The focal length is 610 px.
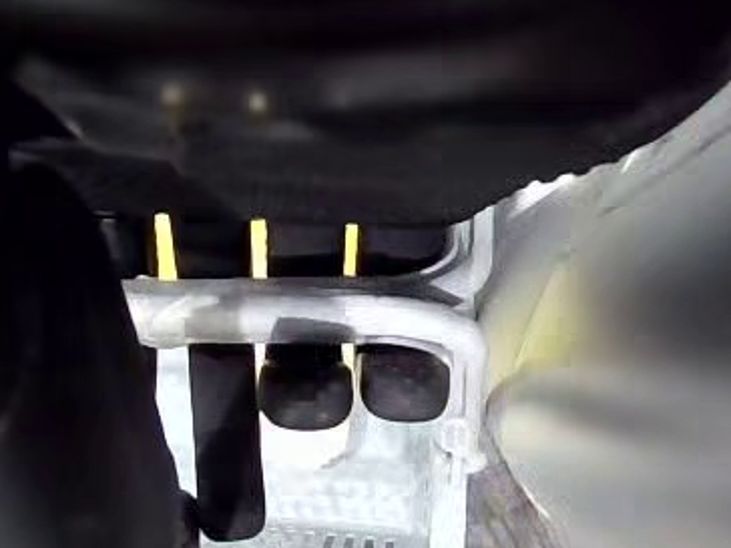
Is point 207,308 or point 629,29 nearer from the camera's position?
point 629,29

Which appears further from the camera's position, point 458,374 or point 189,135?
point 458,374

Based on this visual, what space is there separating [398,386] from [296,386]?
0.02 meters

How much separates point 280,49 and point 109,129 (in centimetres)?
1.6

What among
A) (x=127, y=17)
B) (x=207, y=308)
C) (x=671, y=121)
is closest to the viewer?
(x=127, y=17)

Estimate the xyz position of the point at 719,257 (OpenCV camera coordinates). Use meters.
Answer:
(0.055, -0.002, 0.099)

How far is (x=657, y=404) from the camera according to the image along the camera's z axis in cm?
10.3

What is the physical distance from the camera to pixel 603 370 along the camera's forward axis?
11.8cm

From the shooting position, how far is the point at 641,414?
10.7 cm

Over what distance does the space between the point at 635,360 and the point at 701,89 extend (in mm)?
60

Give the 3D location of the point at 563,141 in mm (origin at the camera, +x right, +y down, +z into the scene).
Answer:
(20, -13, 63)

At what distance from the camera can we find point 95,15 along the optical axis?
4.3cm

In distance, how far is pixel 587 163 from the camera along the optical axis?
69mm

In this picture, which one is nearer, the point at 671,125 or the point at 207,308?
the point at 671,125

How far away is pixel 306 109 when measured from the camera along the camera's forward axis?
0.05 m

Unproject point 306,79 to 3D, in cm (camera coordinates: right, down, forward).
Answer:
(-0.5, -1.6, 5.0)

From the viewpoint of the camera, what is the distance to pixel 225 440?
0.12 m

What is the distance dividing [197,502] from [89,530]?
6.7 centimetres

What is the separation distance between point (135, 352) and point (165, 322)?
41mm

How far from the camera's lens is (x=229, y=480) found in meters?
0.12

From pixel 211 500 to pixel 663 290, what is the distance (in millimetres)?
94

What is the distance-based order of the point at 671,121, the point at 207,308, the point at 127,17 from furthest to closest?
the point at 207,308 → the point at 671,121 → the point at 127,17

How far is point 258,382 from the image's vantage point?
0.12 meters
